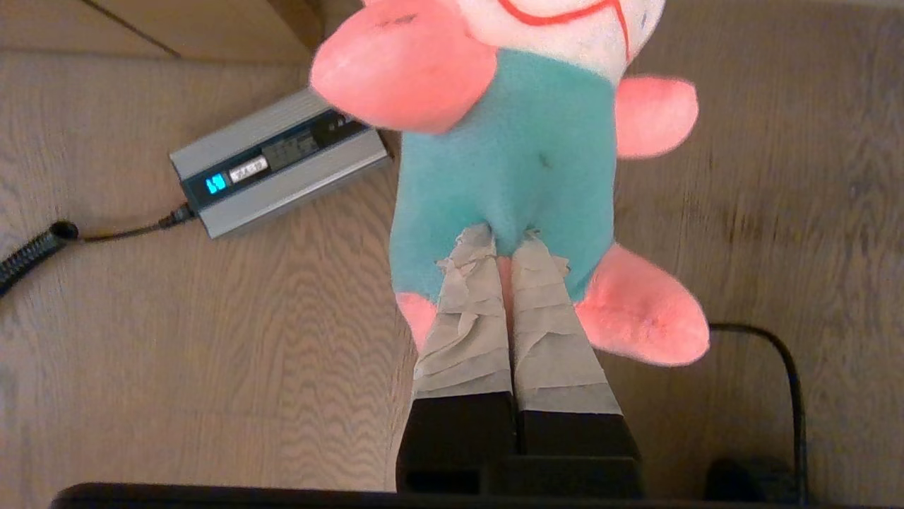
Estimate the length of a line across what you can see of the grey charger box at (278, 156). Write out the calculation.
Real size ≈ 10.9 cm
Edge pixels: (257, 111), (300, 203)
Apparent size = √((300 − 257)² + (203 − 111)²) = 102 px
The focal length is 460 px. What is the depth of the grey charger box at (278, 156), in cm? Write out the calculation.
Distance = focal length × real size ÷ apparent size = 460 × 10.9 ÷ 102 = 49.2 cm
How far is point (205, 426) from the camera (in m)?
0.59
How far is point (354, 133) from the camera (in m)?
0.50
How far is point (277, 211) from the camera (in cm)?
52.2
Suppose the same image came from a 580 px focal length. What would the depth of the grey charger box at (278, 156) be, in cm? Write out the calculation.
Distance = focal length × real size ÷ apparent size = 580 × 10.9 ÷ 102 = 62.0 cm
